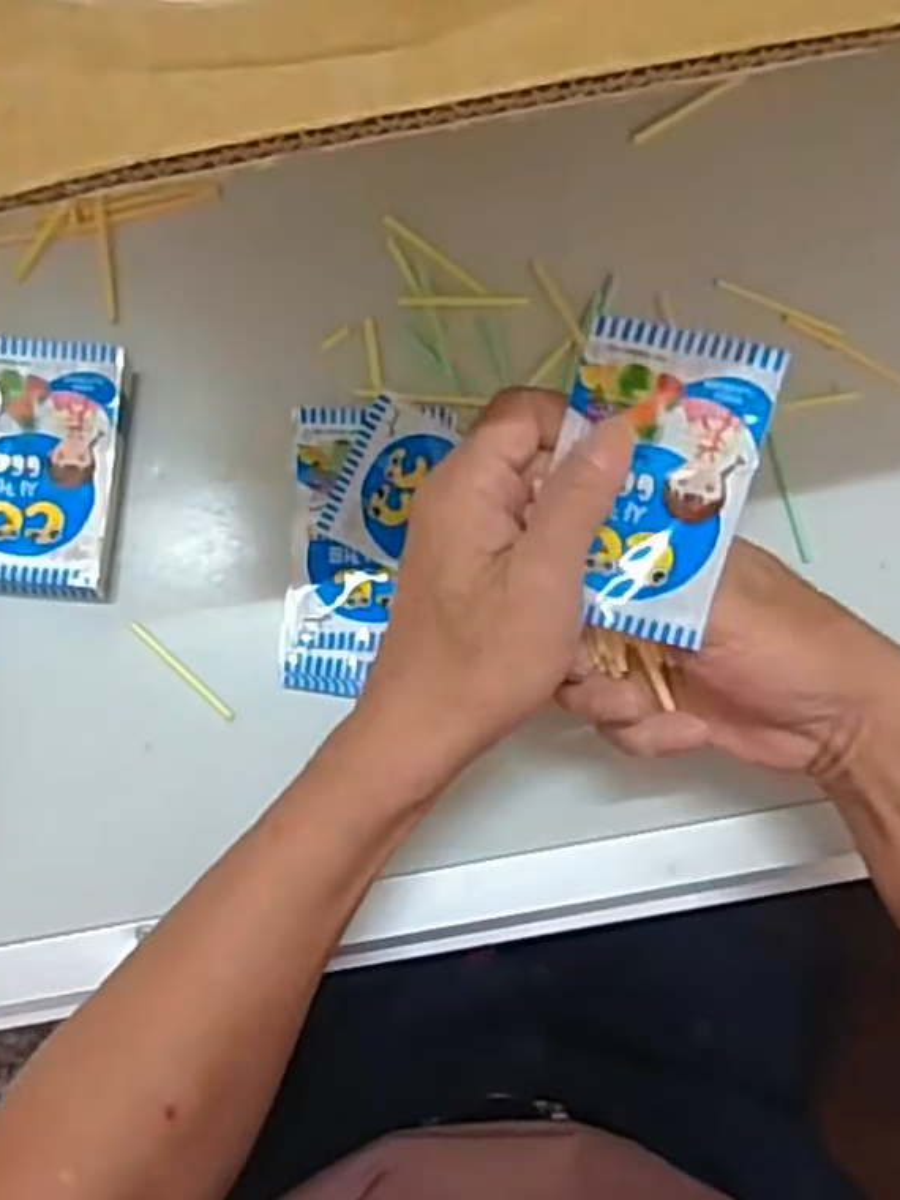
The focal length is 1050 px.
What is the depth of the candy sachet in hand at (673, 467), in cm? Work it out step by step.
Endpoints: (694, 330), (612, 632)
Physical size ≈ 10.2 cm
Size in the image = sqrt((694 - 612)^2 + (632 - 330)^2) = 313 px
Depth = focal length * physical size / size in the image = 1050 * 10.2 / 313 = 34.2 cm
